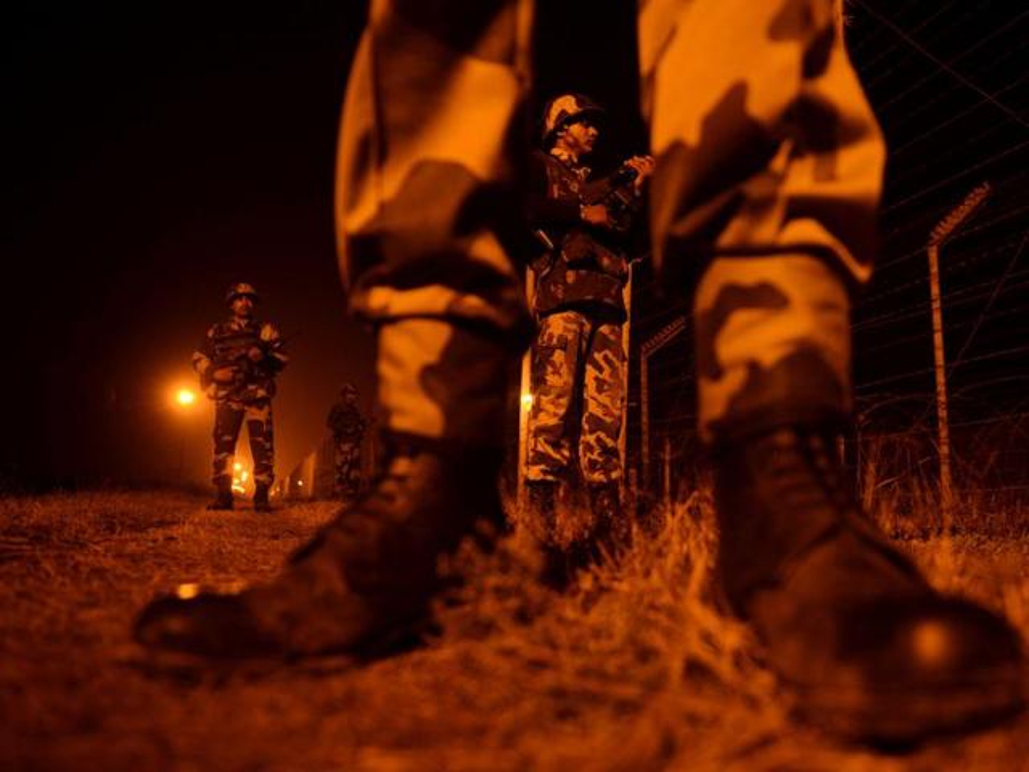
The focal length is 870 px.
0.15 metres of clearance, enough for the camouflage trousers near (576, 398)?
No.

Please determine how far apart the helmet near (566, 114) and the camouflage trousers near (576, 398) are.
1.28 metres.

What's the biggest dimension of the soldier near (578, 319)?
1.80 metres.

